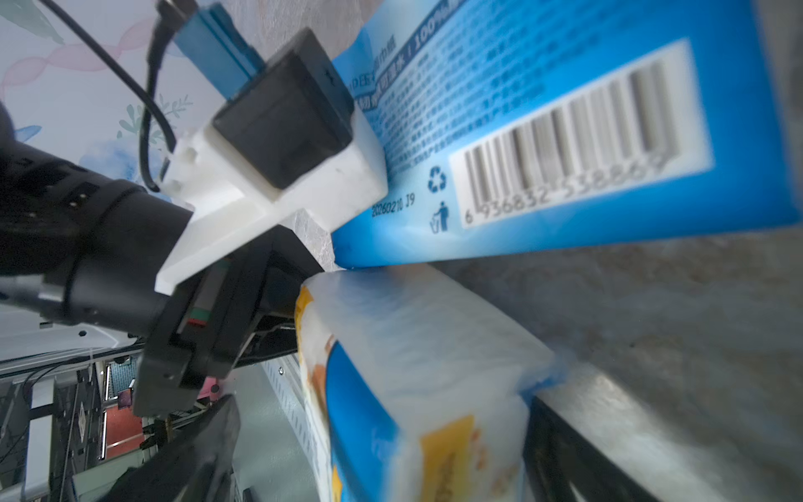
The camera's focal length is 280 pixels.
**Question:** What's the lateral misalignment of the blue pack relative to the jaws? Answer in centimeters. Don't use digits.
**Answer:** four centimetres to the right

**Question:** In the eye-in-hand camera, how far vertically is the blue pack from the gripper's approach line? Answer in centimeters. Don't use digits.
**Answer:** eight centimetres up

**Question:** Range to the blue pack? Answer in centimeters. Don't use digits.
**Answer:** six centimetres

